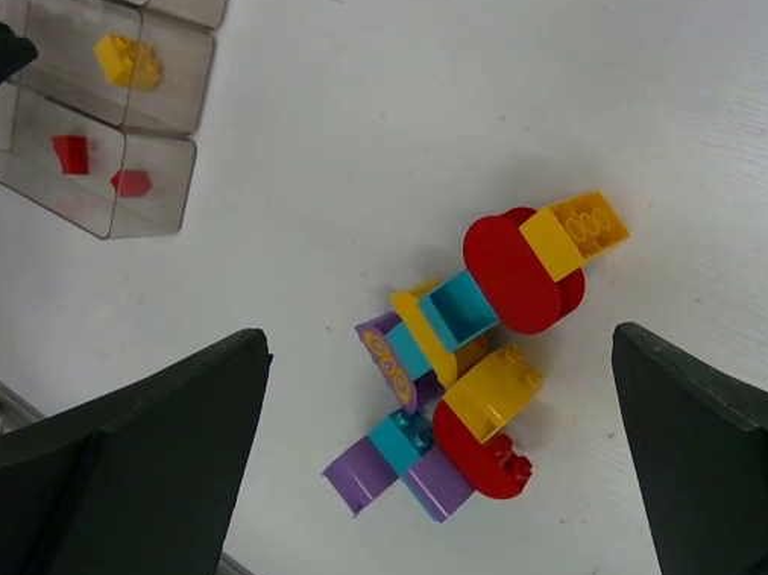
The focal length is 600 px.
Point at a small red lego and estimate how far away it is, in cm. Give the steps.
Pixel: (70, 149)
Edge pixels: (69, 135), (72, 173)
Size in pixels = sqrt((72 - 69)^2 + (173 - 135)^2) = 38 px
Real size: about 3.0 cm
Distance = focal length * real size / size in pixels = 600 * 3.0 / 38 = 47.4 cm
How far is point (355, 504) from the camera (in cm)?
34.1
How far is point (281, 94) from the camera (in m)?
0.409
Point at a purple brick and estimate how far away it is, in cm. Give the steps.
Pixel: (360, 475)
Edge pixels: (338, 492), (382, 457)
Size in pixels = sqrt((382 - 338)^2 + (492 - 457)^2) = 56 px
Real size: about 3.2 cm
Distance = focal length * real size / size in pixels = 600 * 3.2 / 56 = 34.3 cm
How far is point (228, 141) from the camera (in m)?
0.432
